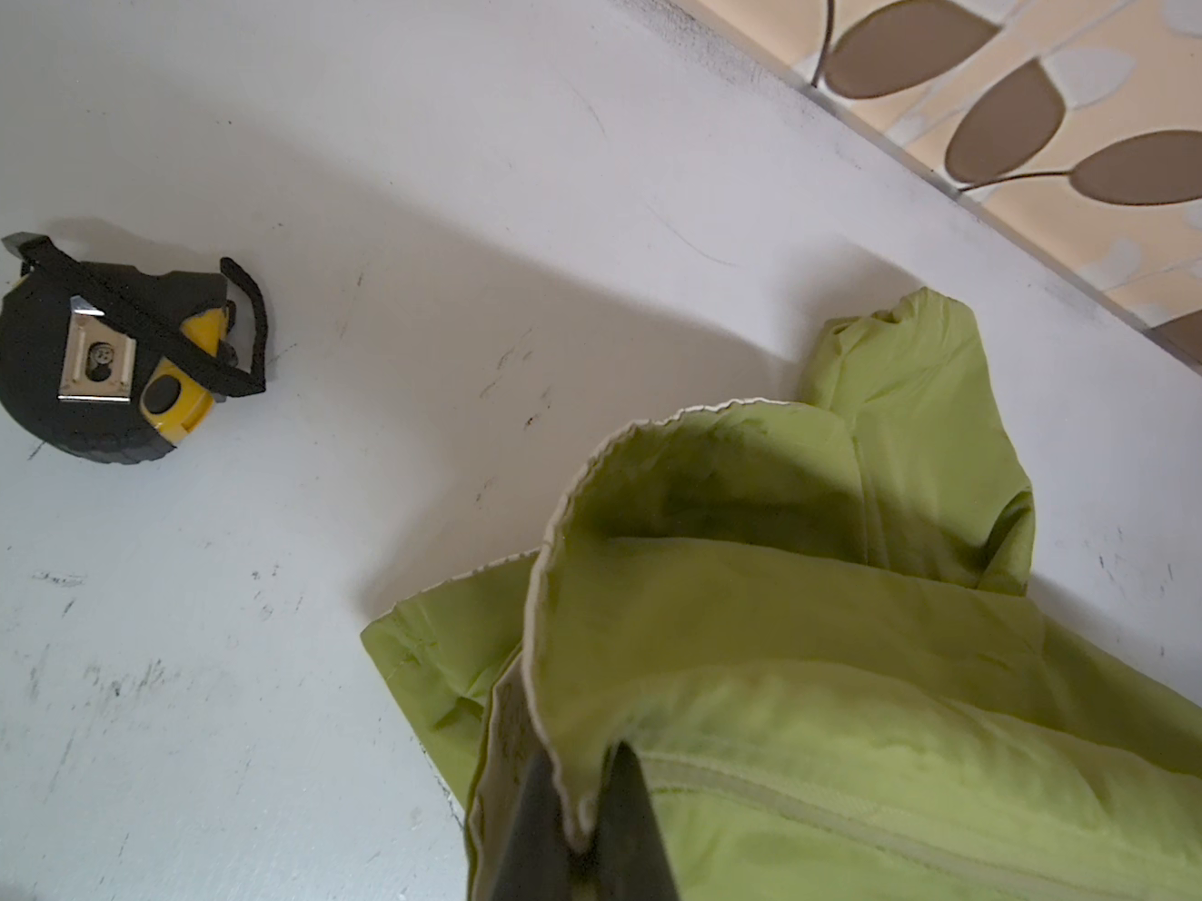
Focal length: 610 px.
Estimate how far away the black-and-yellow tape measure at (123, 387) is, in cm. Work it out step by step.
Real size ≈ 6.1 cm
Opposite edges: (115, 461), (138, 271)
Apparent size = √((138 - 115)² + (461 - 271)²) = 191 px
Distance = focal length · real size / apparent size = 610 · 6.1 / 191 = 19.5 cm
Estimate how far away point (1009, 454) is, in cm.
39.7
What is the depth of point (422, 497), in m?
0.27
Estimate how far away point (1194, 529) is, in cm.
53.1
